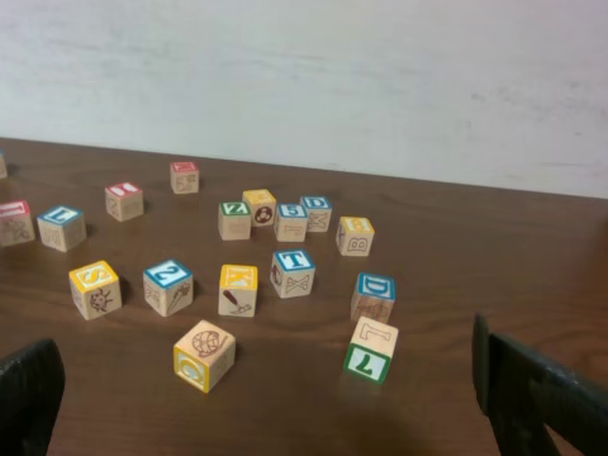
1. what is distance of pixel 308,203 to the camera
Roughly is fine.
Looks like 460 millimetres.
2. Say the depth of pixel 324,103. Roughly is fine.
I'd say 575 millimetres.
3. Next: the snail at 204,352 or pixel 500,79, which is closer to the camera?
Should be the snail at 204,352.
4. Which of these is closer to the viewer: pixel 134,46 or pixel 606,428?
It looks like pixel 606,428 is nearer.
